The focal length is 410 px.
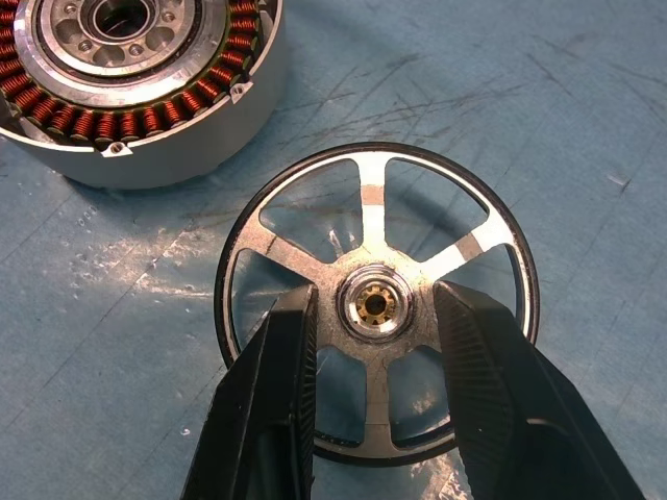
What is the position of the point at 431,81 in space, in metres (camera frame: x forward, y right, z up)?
(0.151, 0.038, 0.062)

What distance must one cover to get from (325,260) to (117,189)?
2.90 inches

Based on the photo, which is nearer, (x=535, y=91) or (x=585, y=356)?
(x=585, y=356)

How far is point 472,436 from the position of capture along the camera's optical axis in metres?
0.074

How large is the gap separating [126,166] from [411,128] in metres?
0.094

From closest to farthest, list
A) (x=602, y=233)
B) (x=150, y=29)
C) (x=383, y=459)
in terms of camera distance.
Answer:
(x=383, y=459), (x=150, y=29), (x=602, y=233)

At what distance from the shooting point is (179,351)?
0.127 metres

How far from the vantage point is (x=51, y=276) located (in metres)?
0.131

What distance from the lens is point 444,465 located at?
11.9 cm

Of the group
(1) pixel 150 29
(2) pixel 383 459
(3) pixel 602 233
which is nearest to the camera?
(2) pixel 383 459

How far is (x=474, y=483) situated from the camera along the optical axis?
0.241ft

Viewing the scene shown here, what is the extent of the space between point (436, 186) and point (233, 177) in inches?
2.72

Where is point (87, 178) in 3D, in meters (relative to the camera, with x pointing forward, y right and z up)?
(0.125, -0.074, 0.022)

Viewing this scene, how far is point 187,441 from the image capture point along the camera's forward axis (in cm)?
12.2

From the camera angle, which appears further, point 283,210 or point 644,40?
point 644,40

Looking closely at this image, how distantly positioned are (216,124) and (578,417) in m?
0.108

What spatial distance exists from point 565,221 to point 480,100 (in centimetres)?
5.3

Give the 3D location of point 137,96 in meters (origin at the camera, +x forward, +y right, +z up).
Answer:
(0.115, -0.054, 0.044)

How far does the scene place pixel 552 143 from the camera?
0.486 feet

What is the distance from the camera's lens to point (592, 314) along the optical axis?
134 mm

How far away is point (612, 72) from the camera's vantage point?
157mm

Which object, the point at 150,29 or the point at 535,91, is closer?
the point at 150,29

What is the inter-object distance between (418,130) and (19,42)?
0.125 meters
